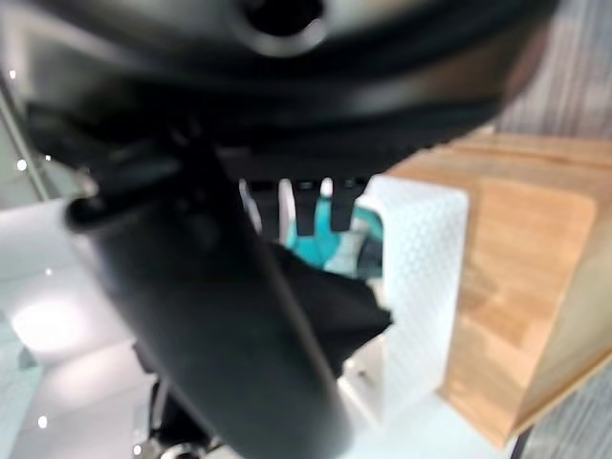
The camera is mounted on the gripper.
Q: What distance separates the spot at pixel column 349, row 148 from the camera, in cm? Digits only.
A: 7
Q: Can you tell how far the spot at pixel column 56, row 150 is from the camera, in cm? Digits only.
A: 6
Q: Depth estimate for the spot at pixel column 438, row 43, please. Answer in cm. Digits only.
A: 5
